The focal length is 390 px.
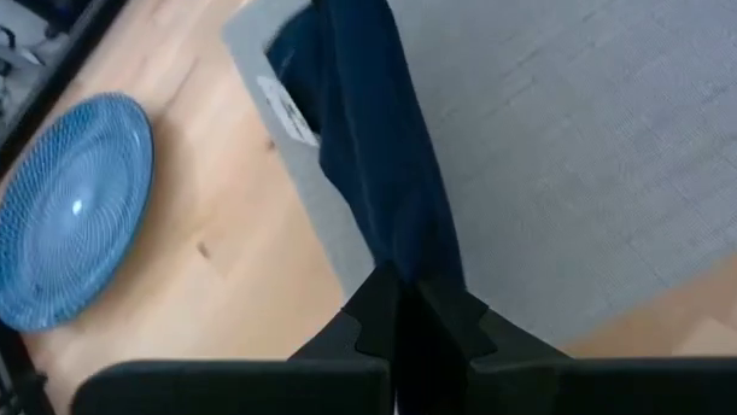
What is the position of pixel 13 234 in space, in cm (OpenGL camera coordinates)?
(-35.3, -2.7, -38.1)

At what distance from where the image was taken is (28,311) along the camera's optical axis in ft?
1.085

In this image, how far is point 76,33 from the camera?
0.446m

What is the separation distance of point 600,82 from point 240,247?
0.816 feet

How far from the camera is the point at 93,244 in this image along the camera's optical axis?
338 millimetres

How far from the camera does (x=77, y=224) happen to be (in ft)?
1.170

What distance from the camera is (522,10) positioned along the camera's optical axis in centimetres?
24.6

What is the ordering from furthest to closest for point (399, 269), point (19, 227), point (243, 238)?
point (19, 227), point (243, 238), point (399, 269)

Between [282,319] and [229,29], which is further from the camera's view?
[229,29]

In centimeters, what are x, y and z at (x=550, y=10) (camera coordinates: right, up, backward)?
(11.2, 12.1, -23.9)

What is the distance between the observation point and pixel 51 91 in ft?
1.465

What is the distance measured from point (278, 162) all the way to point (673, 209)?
23.9 centimetres

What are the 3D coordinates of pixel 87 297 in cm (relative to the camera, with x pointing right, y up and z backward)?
(-22.3, -7.1, -30.4)

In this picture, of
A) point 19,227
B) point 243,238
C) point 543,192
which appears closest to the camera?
point 543,192

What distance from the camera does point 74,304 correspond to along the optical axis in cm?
30.7

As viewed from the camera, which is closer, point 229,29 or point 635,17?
point 635,17

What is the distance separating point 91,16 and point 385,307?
0.546 meters

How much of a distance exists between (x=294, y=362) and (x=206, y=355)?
0.267 metres

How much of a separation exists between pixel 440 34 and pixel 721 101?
0.159 m

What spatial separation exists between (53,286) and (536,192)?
397 mm

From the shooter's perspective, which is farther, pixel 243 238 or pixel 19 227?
pixel 19 227

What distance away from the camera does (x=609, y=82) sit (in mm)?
212

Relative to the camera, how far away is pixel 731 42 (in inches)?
7.68
